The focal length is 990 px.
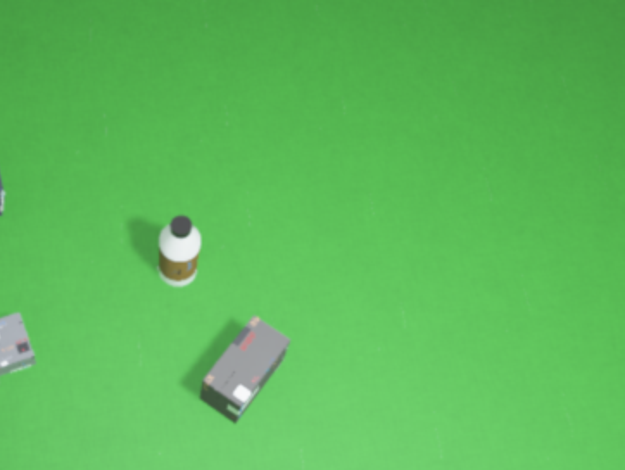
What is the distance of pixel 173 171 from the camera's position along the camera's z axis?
4.946 feet

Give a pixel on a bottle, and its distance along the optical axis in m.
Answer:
[178,251], 1.332 m

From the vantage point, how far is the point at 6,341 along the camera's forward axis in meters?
1.30

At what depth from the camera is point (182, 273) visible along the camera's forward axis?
1.38m

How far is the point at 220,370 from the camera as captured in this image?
4.205 feet

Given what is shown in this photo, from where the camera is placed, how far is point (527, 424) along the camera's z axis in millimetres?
1395

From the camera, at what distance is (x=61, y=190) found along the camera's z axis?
1459mm

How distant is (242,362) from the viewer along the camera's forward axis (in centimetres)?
129.3

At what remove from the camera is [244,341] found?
1308mm
